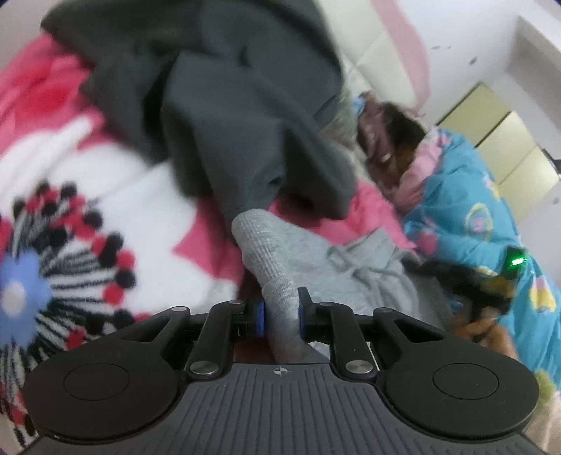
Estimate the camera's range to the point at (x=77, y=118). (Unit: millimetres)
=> About 117 millimetres
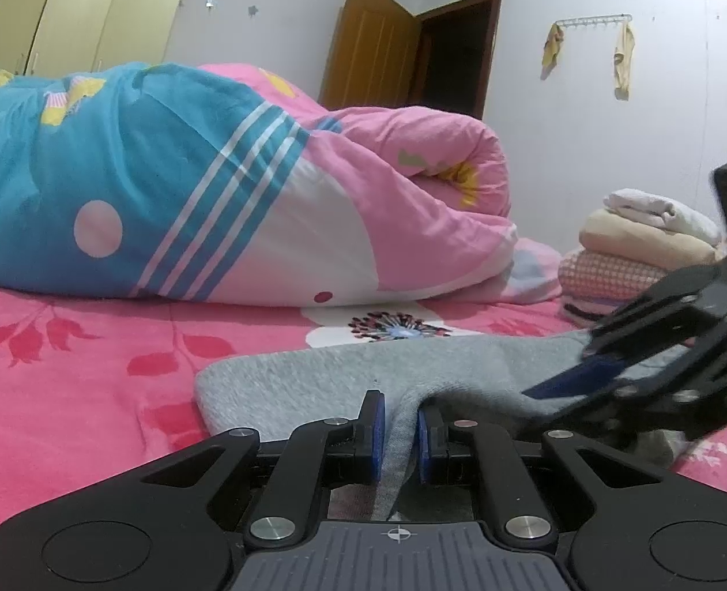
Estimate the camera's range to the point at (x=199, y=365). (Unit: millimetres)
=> About 344 millimetres
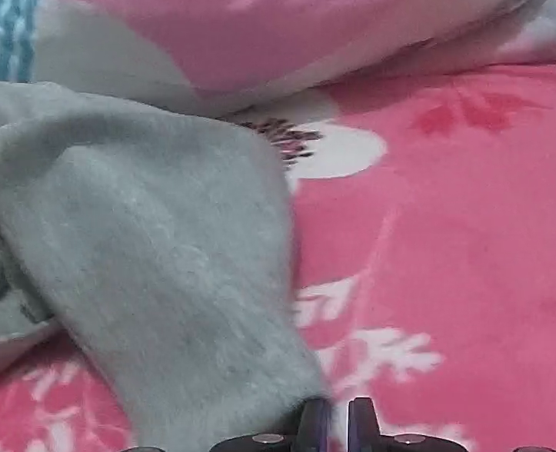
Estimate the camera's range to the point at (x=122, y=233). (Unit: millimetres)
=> About 224 millimetres
